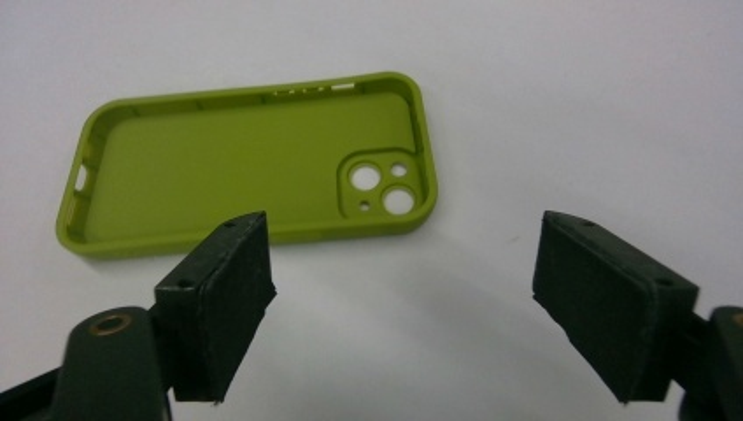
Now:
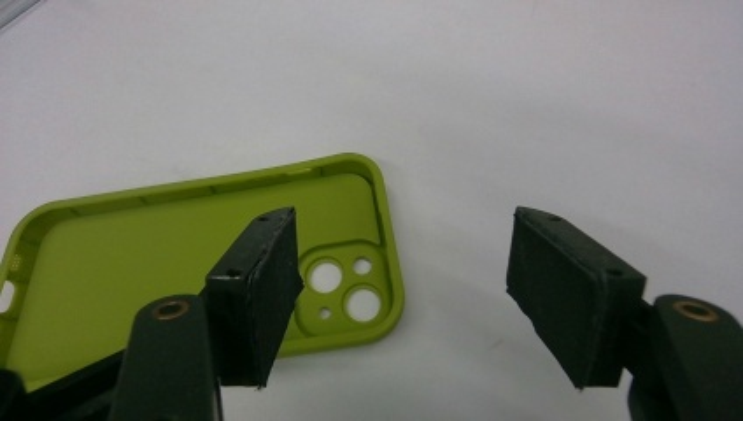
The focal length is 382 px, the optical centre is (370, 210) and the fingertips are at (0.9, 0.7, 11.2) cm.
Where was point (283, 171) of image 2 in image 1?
[327, 84]
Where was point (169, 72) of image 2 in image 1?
out of view
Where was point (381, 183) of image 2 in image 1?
[419, 101]
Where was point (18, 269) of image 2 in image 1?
[90, 155]
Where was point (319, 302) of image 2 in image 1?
[360, 197]
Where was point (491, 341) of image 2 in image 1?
[510, 236]
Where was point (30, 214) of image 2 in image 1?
[97, 111]
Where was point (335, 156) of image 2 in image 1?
[377, 74]
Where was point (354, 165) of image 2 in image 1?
[395, 84]
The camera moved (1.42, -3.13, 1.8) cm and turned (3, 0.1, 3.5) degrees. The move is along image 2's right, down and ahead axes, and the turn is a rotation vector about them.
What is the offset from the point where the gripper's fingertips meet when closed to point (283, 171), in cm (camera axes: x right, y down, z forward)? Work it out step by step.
Match in image 1: (327, 84)
Lens distortion: small
Without the rotation = (327, 84) rotated by (-3, -0.1, -3.5) degrees = (320, 109)
Parallax in y = 109 - 171 = -62 px
Pixels from centre = 109 - 210 = -101 px
Depth = (focal length * move down - pixels from centre * move ahead) / parallax = (382 * (-3.13) - (-101) * 1.8) / (-62) = (-1195.66 - (-181.8)) / (-62) = -1013.86 / (-62) = 16.4 cm
Right of the camera = (x - centre x) * depth / focal length = (283 - 370) * 16.4 / 382 = -3.7 cm
Down from the camera = (y - centre y) * depth / focal length = (171 - 210) * 16.4 / 382 = -1.7 cm
Offset = (right, down, depth) - fingertips = (-3.7, -1.7, 16.4) - (0.9, 0.7, 11.2) = (-4.6, -2.4, 5.2) cm
Would closing now pinch that exact spot? no
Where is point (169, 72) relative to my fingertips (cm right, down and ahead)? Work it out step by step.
Match in image 1: out of view, so can't triangulate
Estimated depth ~ 21.3 cm
Right of the camera = (x - centre x) * depth / focal length = (169 - 370) * 21.3 / 382 = -11.2 cm
Down from the camera = (y - centre y) * depth / focal length = (72 - 210) * 21.3 / 382 = -7.7 cm
Offset = (right, down, depth) - fingertips = (-11.2, -7.7, 21.3) - (0.9, 0.7, 11.2) = (-12.1, -8.4, 10.1) cm
Would closing now pinch that exact spot? no
